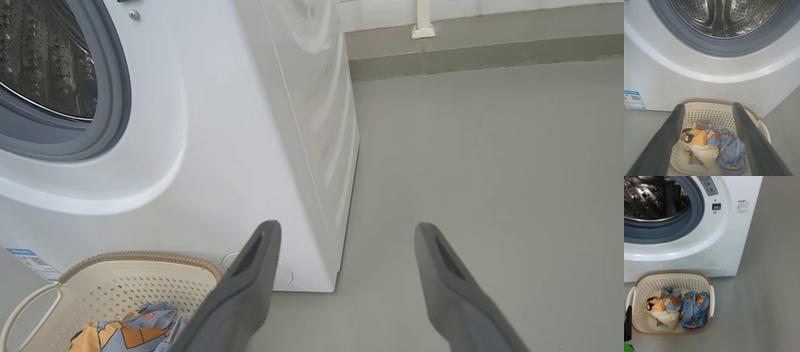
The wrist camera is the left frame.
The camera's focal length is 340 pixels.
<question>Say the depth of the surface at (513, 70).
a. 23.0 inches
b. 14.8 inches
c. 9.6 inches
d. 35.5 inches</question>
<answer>d</answer>
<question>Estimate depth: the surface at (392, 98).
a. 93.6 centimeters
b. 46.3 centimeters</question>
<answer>a</answer>
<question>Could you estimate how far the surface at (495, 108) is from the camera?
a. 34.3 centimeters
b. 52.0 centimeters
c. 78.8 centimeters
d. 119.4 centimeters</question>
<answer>c</answer>
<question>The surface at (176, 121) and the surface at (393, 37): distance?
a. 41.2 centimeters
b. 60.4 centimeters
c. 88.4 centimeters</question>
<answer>c</answer>
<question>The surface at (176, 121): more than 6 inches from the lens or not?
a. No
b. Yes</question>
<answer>b</answer>
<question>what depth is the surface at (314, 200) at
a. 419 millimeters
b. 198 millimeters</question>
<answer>a</answer>
